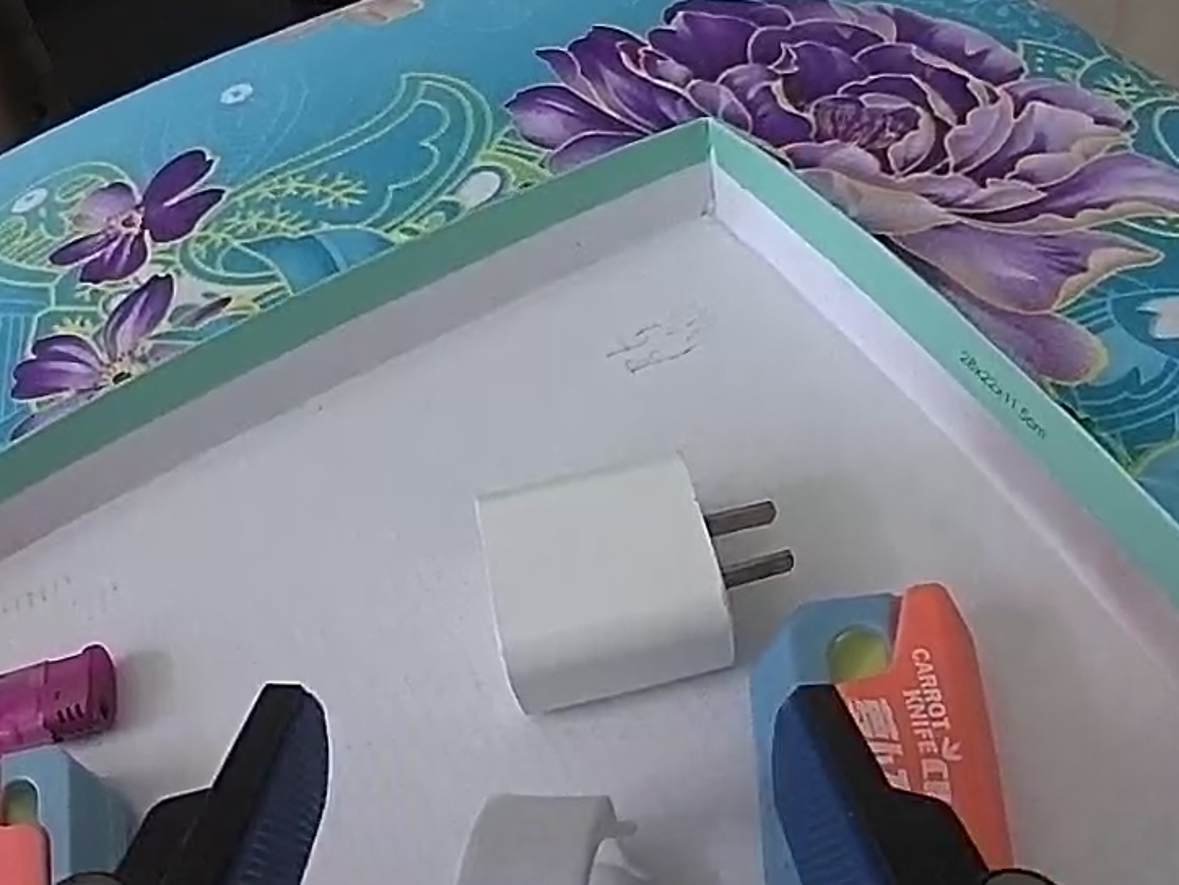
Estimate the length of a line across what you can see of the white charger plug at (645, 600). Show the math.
True size ≈ 4.1 cm
Endpoints: (616, 469), (664, 682)
Size in pixels = √((664 − 616)² + (682 − 469)²) = 218 px
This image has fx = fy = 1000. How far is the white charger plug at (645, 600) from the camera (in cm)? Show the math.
Distance = focal length × true size / size in pixels = 1000 × 4.1 / 218 = 18.8 cm
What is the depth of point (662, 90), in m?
0.315
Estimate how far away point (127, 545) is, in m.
0.238
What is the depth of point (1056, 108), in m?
0.283
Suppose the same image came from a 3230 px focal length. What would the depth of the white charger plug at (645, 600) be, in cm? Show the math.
Distance = focal length × true size / size in pixels = 3230 × 4.1 / 218 = 60.7 cm
